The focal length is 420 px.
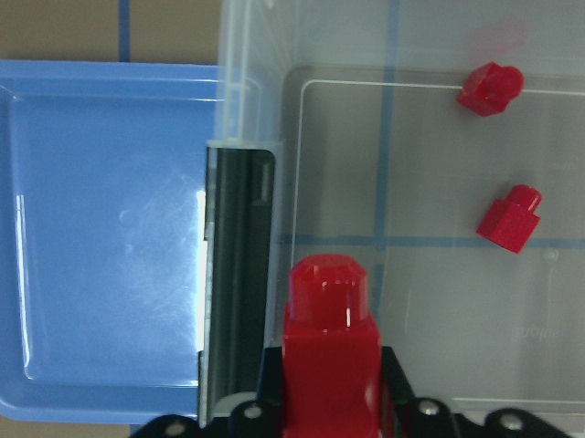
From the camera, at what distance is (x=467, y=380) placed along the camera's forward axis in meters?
0.421

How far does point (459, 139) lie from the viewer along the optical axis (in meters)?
0.384

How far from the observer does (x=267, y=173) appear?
0.559 feet

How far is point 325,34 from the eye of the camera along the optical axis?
326 millimetres

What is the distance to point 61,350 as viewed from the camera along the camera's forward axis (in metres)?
0.417

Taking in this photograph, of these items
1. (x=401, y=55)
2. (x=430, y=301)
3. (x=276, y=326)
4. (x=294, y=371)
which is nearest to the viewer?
(x=294, y=371)

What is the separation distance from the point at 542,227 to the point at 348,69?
0.763 ft

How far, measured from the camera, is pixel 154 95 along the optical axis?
37.6 cm

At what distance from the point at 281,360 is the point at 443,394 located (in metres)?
0.341

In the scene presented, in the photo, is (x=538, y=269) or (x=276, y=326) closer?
(x=276, y=326)

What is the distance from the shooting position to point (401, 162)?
15.27 inches

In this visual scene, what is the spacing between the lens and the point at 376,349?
0.137m

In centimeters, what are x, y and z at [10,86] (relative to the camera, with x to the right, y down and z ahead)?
(-25.0, -11.6, 36.8)

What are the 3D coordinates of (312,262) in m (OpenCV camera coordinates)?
(0.006, 0.016, 0.151)

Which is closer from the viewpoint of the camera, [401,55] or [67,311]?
[401,55]

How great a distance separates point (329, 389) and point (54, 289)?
36.6cm

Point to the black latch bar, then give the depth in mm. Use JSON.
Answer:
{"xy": [239, 275], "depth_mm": 174}

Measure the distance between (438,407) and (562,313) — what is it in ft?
1.219
